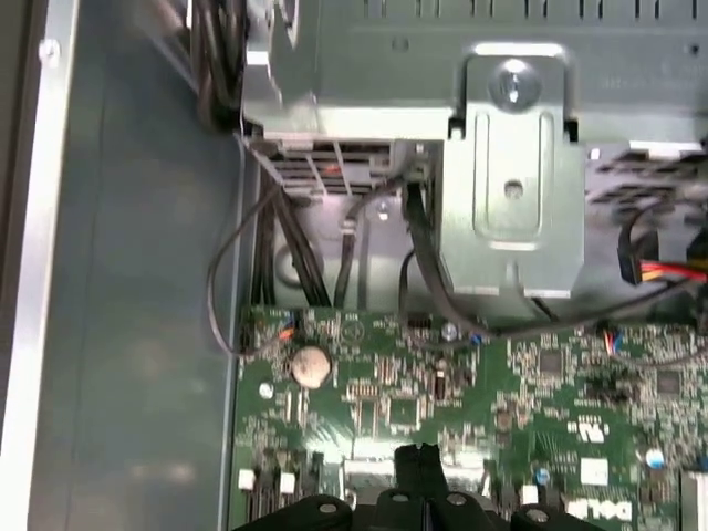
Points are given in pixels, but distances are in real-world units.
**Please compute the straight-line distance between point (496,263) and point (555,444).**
0.127 meters.

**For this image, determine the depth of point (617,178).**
0.189 meters.

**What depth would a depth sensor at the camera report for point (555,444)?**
0.220 meters.

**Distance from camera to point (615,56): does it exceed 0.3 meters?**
No.

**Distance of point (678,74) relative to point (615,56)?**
0.022 meters.

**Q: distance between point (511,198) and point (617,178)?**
0.075 meters.

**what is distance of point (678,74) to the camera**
0.149 meters.

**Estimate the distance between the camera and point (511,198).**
0.148 meters.

